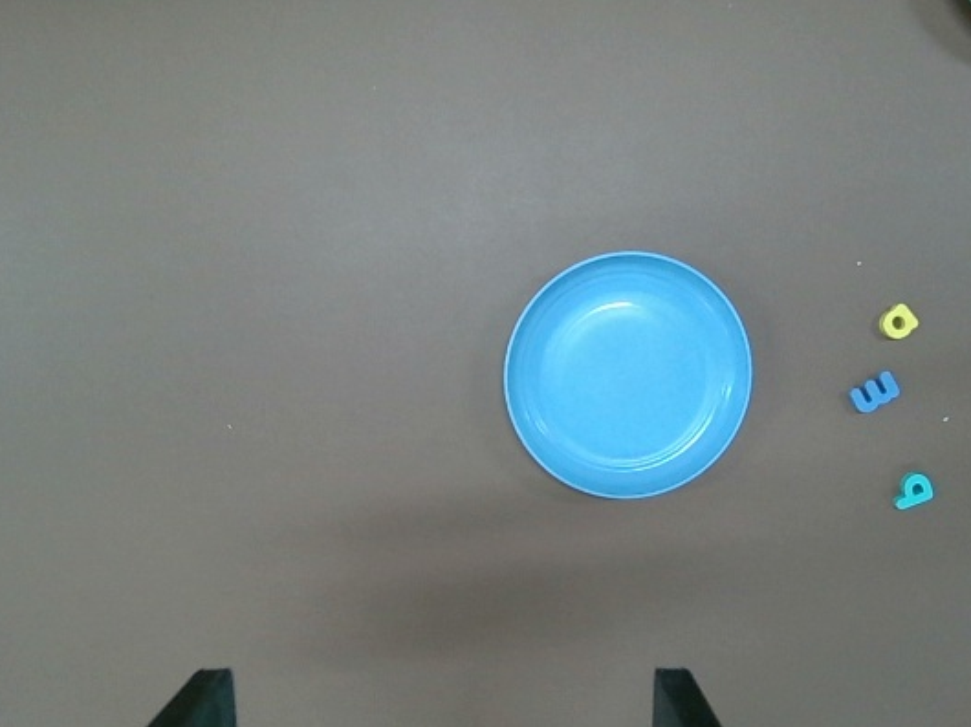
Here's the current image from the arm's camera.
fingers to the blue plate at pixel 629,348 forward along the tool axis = 42.2cm
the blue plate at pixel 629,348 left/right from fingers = 12.2cm right
